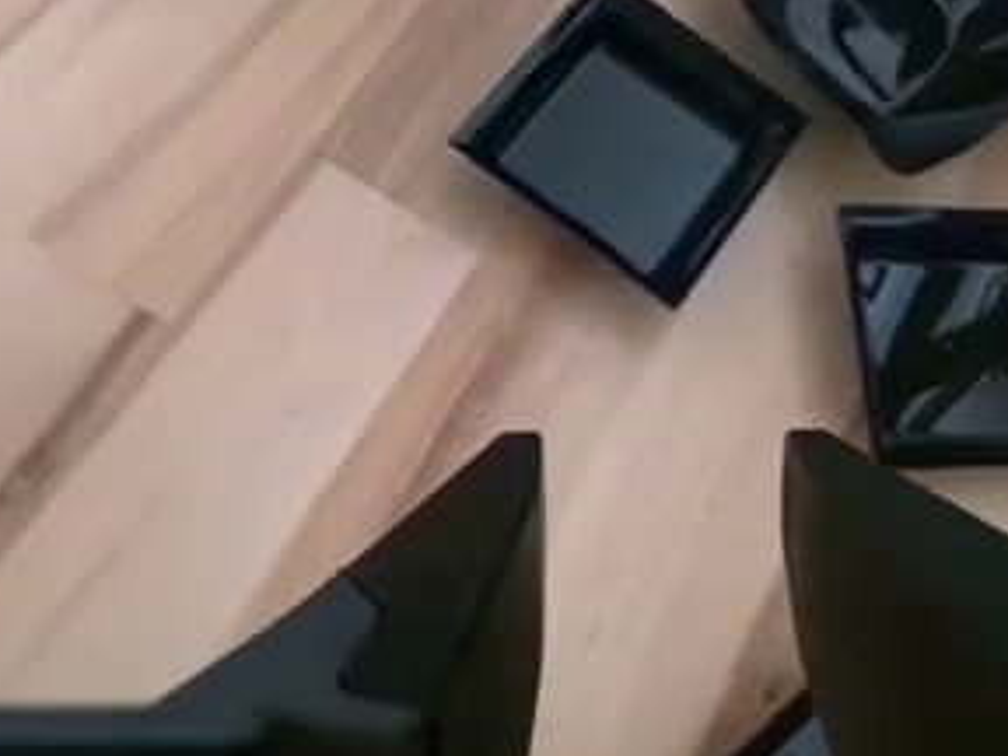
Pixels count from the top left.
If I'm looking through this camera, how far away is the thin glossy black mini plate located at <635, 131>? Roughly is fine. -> 0.27 metres.
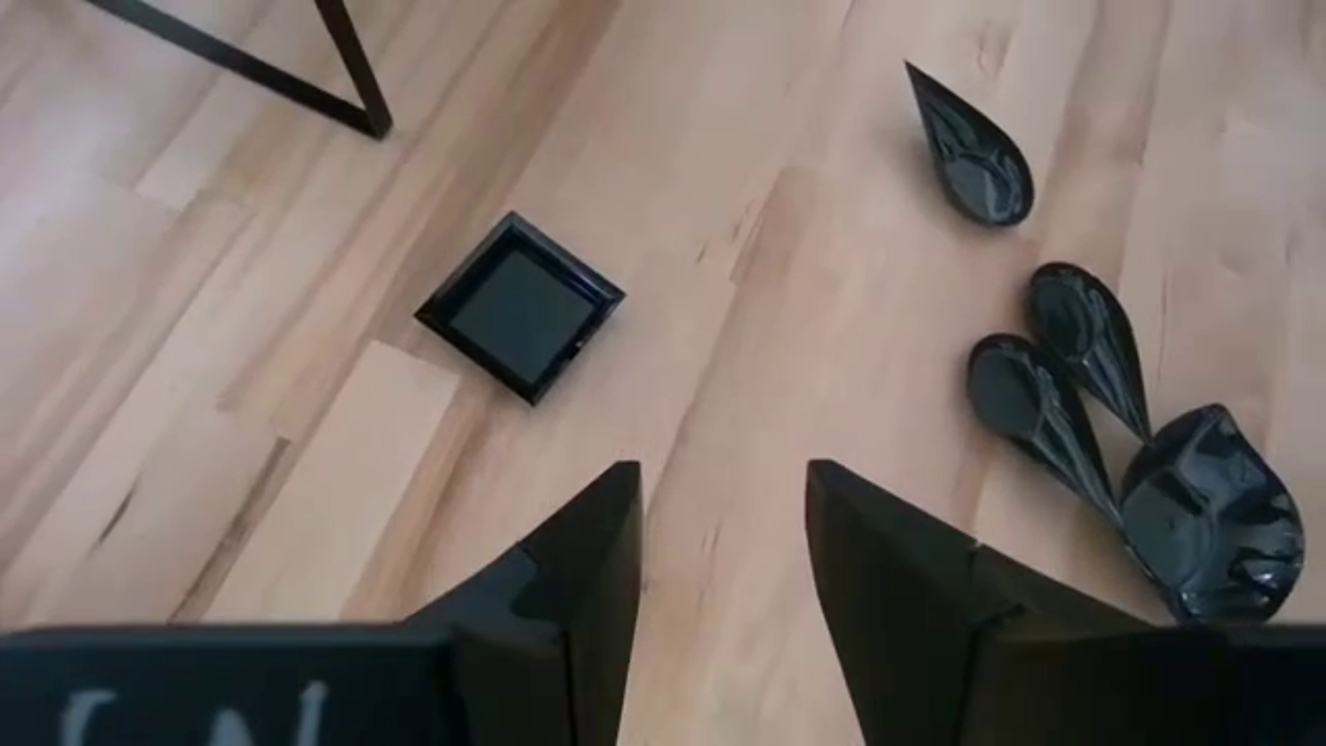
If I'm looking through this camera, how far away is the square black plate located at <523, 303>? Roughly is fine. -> 0.29 metres.
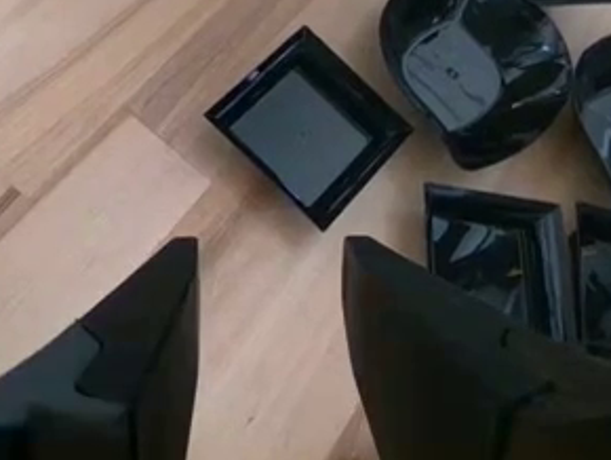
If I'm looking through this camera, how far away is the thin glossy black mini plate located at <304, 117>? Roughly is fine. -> 0.27 metres.
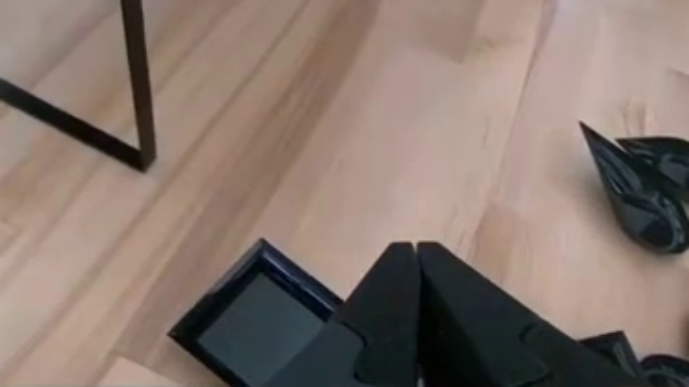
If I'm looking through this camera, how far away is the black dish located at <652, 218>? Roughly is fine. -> 0.36 metres.
